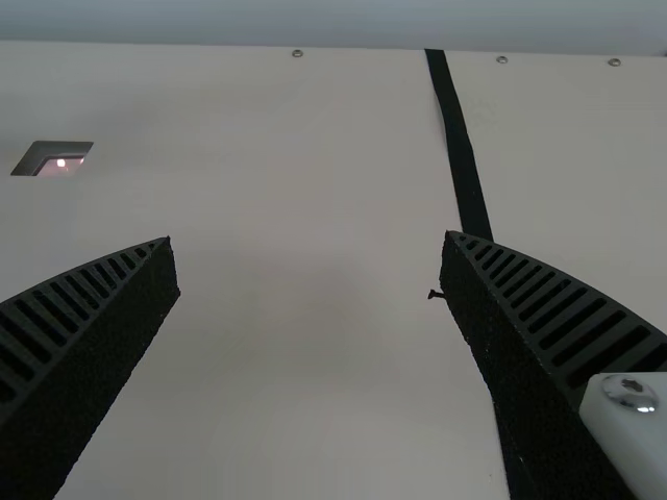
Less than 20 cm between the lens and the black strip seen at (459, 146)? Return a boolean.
false
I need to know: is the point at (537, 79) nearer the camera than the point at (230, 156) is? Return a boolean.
false
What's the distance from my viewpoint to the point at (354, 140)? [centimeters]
roughly 41.7 cm
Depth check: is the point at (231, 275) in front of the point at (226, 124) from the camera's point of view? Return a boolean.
true
